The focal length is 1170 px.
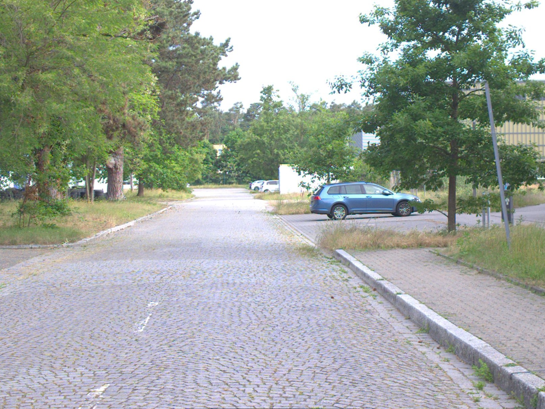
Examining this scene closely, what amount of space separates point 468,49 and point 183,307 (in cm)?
1350

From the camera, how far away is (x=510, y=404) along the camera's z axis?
28.0 feet

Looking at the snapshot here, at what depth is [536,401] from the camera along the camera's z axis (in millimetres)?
8152

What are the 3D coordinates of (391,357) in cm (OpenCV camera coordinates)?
(107, 136, 1054)

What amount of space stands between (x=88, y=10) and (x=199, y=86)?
115ft

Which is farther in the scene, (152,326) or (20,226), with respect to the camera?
(20,226)

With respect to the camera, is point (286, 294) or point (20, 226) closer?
point (286, 294)

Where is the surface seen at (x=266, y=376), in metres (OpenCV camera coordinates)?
(-0.04, 1.33, 9.08)

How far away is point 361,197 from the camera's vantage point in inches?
1837

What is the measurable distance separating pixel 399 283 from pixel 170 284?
11.2 feet

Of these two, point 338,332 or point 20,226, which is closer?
point 338,332

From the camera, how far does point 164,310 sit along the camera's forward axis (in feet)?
45.4

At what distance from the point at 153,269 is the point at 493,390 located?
460 inches

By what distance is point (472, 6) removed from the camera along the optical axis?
2538 cm

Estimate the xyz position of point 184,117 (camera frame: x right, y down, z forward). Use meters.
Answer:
(-4.73, -4.64, 62.64)

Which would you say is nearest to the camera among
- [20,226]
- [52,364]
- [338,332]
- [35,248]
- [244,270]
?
[52,364]

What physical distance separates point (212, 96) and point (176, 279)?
178ft

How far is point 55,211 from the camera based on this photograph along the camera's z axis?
33719mm

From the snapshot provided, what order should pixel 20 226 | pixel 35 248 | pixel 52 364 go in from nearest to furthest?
pixel 52 364
pixel 35 248
pixel 20 226

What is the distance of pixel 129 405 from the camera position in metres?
7.99

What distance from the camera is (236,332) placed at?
11.7 metres

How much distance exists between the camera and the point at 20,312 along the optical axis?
14.2 m

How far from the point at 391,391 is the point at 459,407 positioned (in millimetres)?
688
